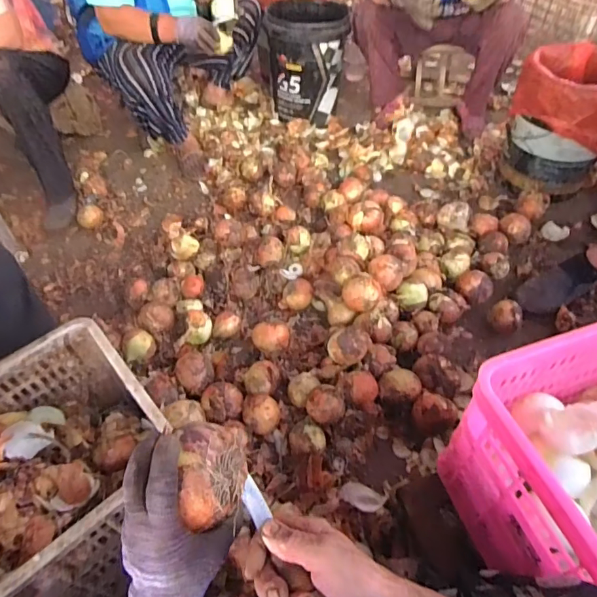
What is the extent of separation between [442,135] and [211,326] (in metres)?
1.127

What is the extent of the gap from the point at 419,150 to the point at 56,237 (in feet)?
3.993

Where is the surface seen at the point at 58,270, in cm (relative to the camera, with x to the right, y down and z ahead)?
(-69.3, -8.2, 128.0)

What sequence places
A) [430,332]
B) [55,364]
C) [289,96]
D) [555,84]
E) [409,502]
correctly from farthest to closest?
[289,96] → [555,84] → [430,332] → [55,364] → [409,502]

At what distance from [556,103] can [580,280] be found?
48.8 cm

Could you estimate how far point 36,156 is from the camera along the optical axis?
1.294 m

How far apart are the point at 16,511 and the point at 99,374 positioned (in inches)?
11.25

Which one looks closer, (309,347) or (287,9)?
(309,347)

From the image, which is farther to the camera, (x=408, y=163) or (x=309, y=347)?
(x=408, y=163)

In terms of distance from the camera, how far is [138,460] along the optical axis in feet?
1.248

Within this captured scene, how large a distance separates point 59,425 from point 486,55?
5.354ft

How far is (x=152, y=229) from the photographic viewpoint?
135.8cm

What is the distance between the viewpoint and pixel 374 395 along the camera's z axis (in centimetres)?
91.2

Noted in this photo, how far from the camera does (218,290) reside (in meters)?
1.159

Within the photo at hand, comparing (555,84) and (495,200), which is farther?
(495,200)

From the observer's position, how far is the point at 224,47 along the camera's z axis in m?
1.375

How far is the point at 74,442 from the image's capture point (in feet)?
2.722

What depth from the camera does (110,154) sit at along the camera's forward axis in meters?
1.641

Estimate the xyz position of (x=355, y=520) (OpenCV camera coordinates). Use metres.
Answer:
(0.105, 0.407, 0.811)

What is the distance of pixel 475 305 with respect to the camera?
1120 millimetres

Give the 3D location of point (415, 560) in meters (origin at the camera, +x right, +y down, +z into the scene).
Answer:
(0.190, 0.426, 0.723)

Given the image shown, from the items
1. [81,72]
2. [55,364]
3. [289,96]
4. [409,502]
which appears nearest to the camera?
[409,502]

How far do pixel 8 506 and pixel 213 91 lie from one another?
1.568 metres
